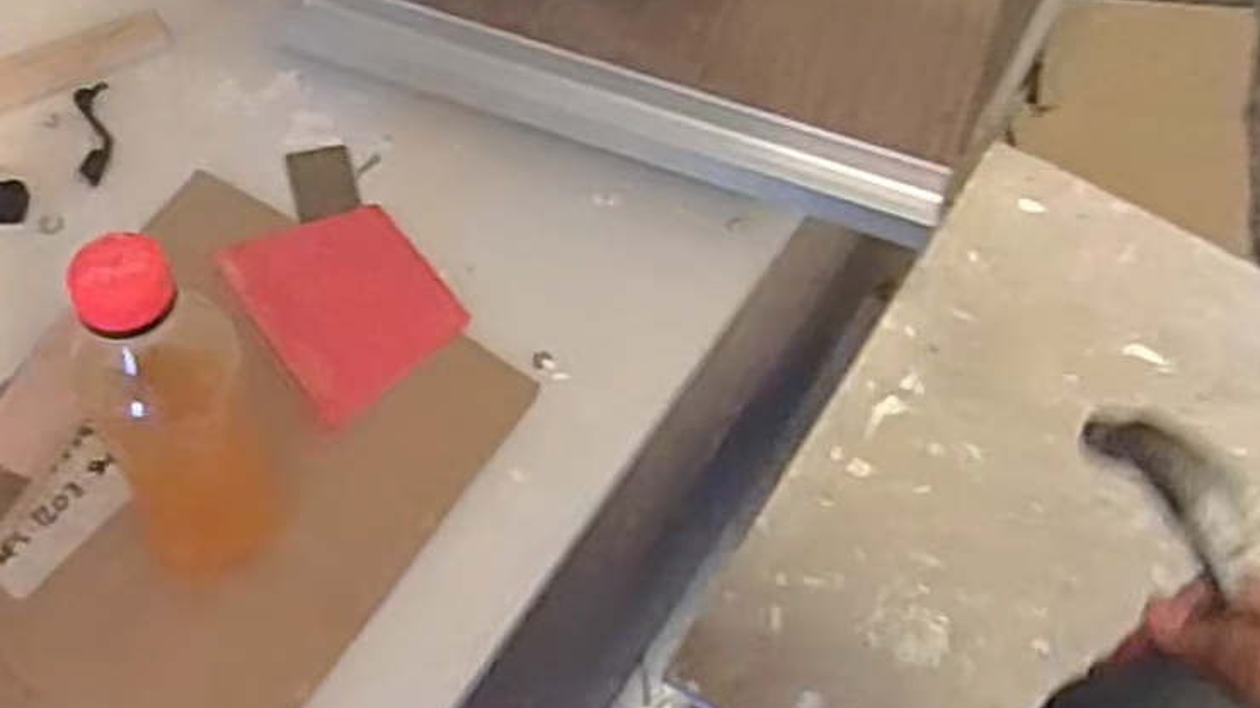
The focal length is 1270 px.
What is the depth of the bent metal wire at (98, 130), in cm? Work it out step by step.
Endpoints: (90, 85), (98, 187)
True span ≈ 5.2 cm
Apparent span = √((98 − 90)² + (187 − 85)²) = 102 px
Depth = focal length × true span ÷ apparent span = 1270 × 5.2 ÷ 102 = 64.7 cm
